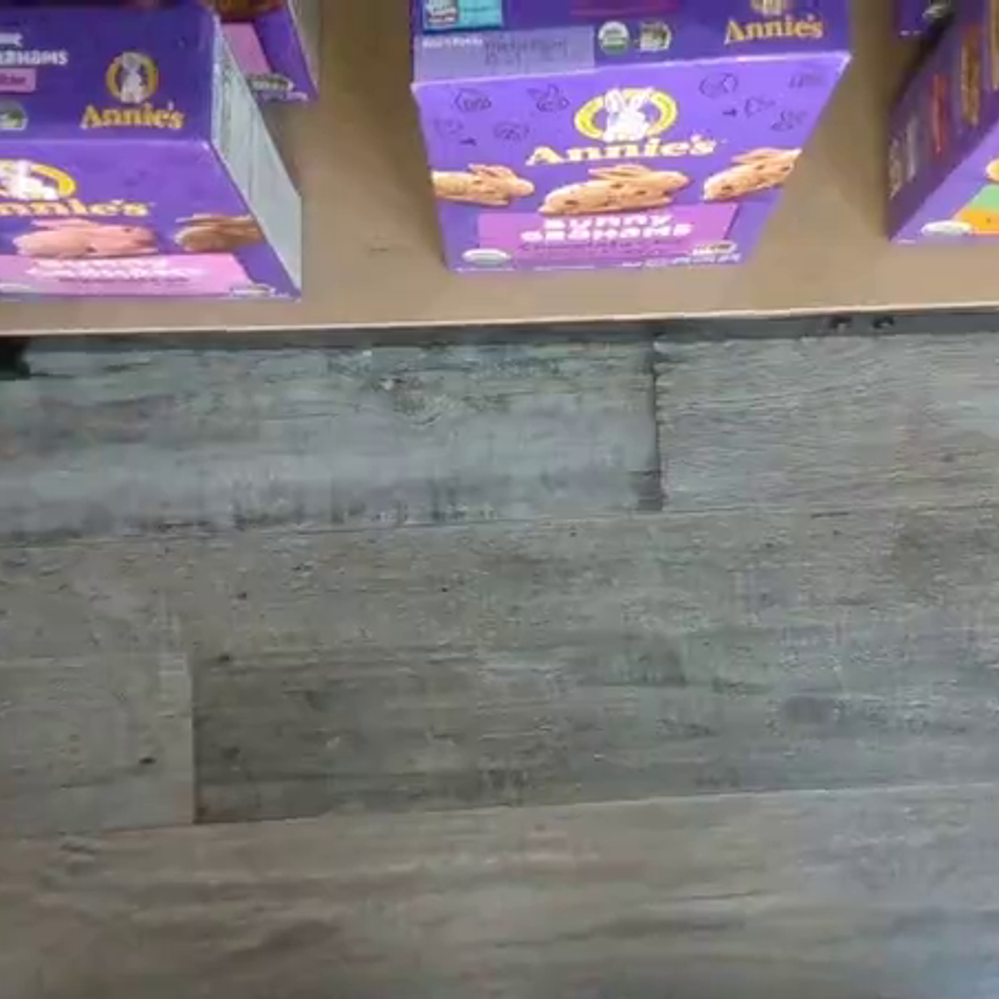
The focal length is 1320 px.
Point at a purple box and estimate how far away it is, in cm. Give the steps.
Location: (608, 133)
Endpoints: (425, 136), (808, 136)
Size in the image = 808 - 425 = 383 px
Physical size ≈ 13.6 cm
Distance from the camera = focal length × physical size / size in the image = 1320 × 13.6 / 383 = 46.9 cm
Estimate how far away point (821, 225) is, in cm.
61.8
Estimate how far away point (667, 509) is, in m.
0.675
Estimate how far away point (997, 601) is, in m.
0.672
